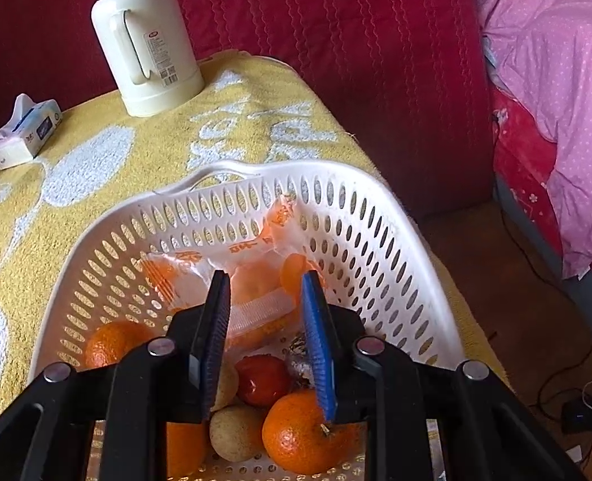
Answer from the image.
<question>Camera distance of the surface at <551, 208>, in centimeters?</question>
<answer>roughly 80.3 cm</answer>
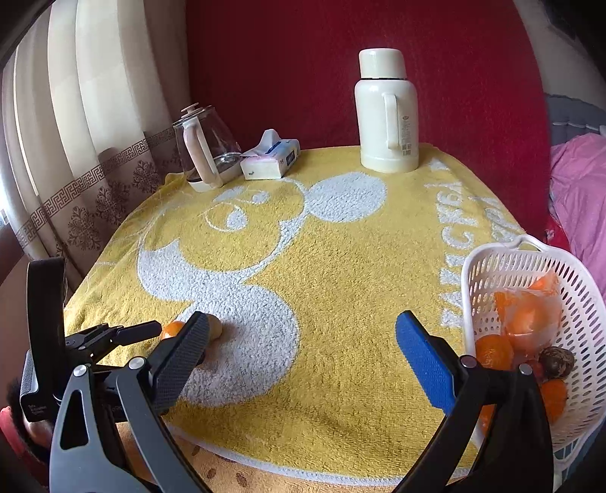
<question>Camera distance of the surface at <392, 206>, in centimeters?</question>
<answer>roughly 32.0 cm</answer>
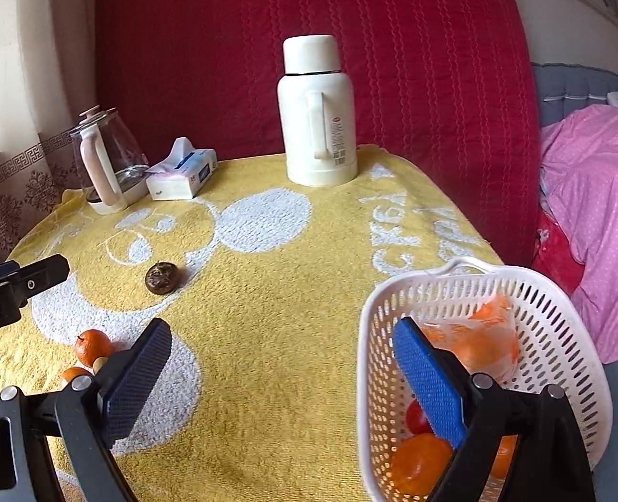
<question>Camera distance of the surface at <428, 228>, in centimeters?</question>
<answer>roughly 35.2 cm</answer>
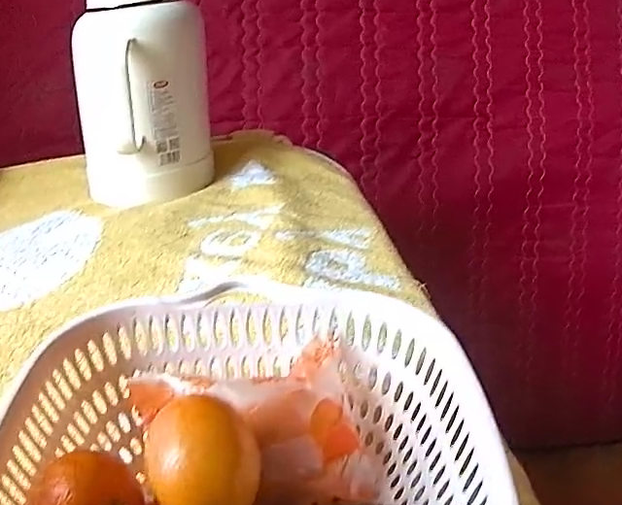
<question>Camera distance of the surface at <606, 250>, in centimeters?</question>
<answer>roughly 108.8 cm</answer>
